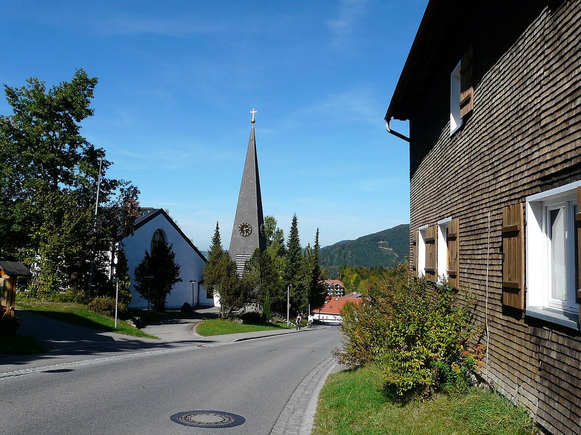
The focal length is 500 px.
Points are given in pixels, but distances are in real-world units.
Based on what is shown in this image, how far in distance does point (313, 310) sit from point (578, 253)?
74425 millimetres

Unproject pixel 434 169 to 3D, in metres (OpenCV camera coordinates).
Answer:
(3.40, -1.14, 11.91)

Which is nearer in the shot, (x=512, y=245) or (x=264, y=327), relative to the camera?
(x=512, y=245)

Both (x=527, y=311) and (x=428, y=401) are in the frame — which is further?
(x=428, y=401)

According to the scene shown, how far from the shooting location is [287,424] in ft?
26.9

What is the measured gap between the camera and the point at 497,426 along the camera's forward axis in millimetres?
5363

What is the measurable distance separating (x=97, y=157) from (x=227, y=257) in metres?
12.4

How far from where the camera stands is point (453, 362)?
749cm

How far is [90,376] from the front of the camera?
36.6 feet

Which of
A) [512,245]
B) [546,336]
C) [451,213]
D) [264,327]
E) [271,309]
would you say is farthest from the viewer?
[271,309]

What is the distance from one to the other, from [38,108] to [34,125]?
1.29 metres

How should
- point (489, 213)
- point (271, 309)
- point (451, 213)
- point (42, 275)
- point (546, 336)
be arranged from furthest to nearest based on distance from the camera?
1. point (271, 309)
2. point (42, 275)
3. point (451, 213)
4. point (489, 213)
5. point (546, 336)

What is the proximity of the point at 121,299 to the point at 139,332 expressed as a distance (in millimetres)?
7817

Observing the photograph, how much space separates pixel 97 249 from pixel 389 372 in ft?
92.7

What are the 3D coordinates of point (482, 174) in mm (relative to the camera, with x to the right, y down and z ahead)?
(3096, -698, 8086)

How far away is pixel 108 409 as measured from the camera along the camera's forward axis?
809 cm

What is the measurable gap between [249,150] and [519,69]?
61.6 metres

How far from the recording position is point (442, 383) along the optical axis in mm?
7742

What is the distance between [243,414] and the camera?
8656 mm

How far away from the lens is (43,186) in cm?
3147

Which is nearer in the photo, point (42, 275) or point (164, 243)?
point (42, 275)

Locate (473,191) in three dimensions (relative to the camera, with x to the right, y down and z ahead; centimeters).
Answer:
(312, -43, 853)

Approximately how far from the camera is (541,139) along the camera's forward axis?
5.91 meters
